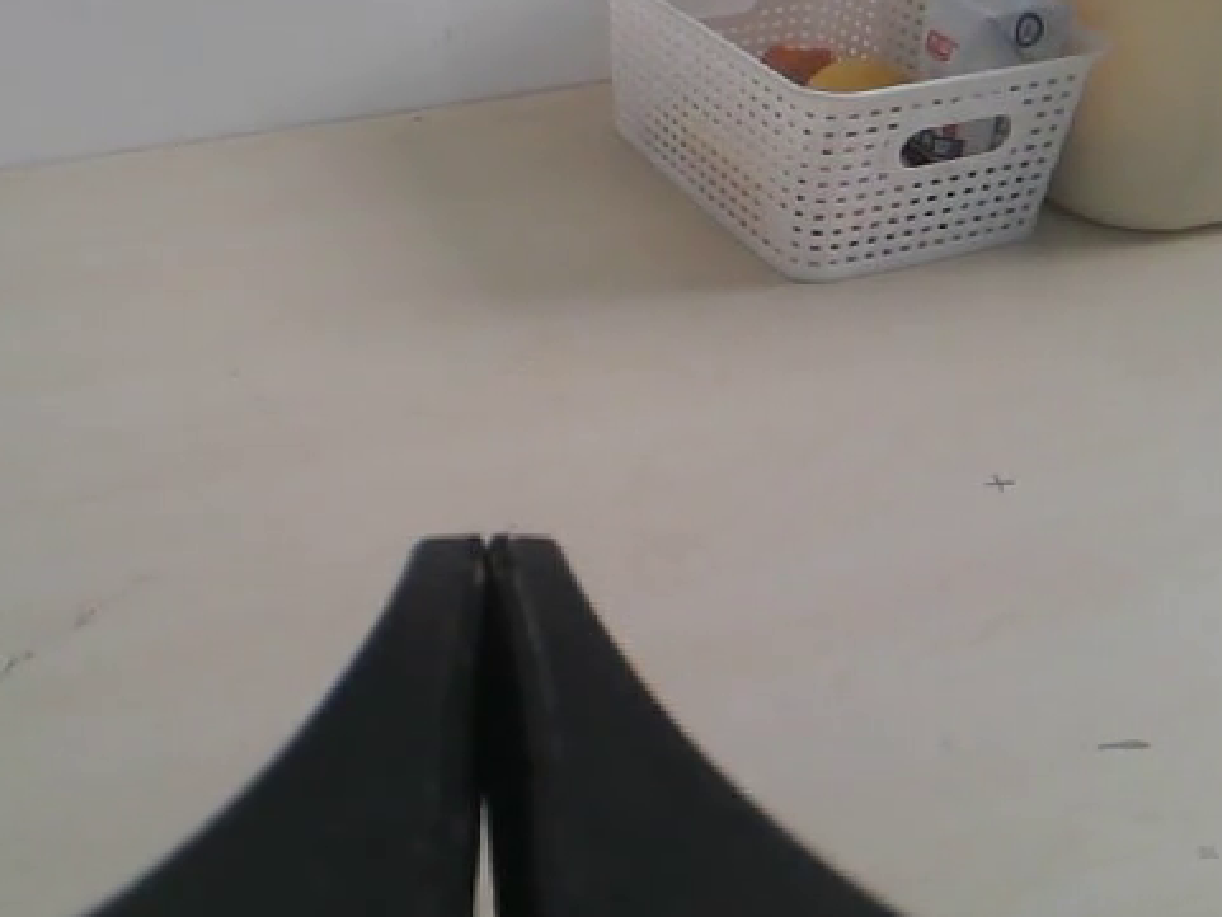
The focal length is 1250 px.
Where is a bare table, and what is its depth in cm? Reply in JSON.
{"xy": [59, 379], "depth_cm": 49.3}
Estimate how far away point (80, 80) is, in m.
0.65
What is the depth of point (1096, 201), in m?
0.57
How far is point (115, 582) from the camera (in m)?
0.40
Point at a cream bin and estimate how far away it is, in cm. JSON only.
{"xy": [1149, 46], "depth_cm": 52.5}
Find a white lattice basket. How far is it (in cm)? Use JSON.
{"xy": [819, 161], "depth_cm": 50.9}
